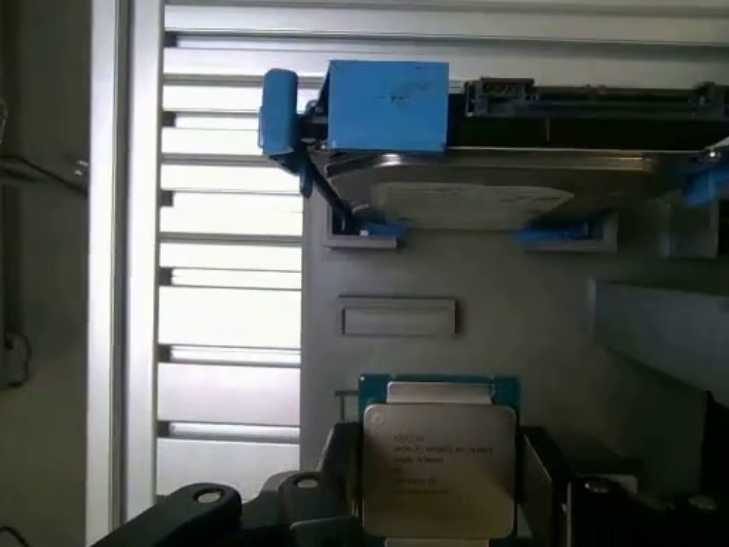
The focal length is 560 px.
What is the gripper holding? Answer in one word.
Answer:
CPU
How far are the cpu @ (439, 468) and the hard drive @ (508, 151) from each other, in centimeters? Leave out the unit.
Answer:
7.7
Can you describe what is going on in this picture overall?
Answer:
A black gripper at the bottom of the view has a computer processor with a metal lid between its jaws, above a grey surface. Near the top, a hard drive sits tilted among blue and grey parts. On the left are bright, silvery slotted metal rails.
